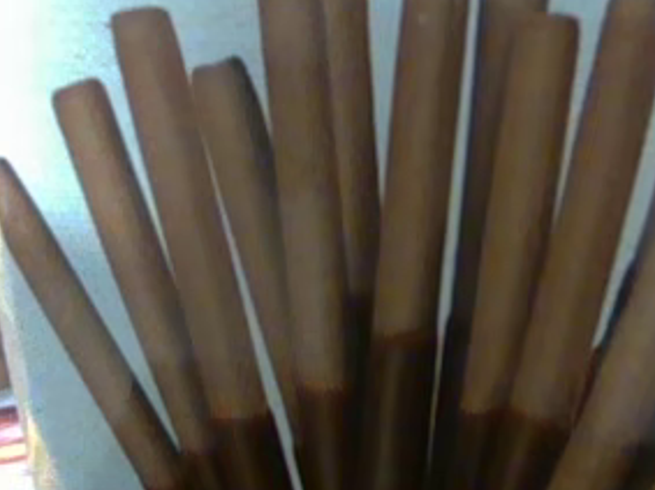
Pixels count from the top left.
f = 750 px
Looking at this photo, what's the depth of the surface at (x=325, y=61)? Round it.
3 in
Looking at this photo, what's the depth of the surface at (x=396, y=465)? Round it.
3 in
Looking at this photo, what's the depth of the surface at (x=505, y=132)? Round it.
3 in
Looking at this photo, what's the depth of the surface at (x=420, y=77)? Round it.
3 in
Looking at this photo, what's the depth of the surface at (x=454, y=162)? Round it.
3 in
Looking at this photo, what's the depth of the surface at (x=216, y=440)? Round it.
3 in
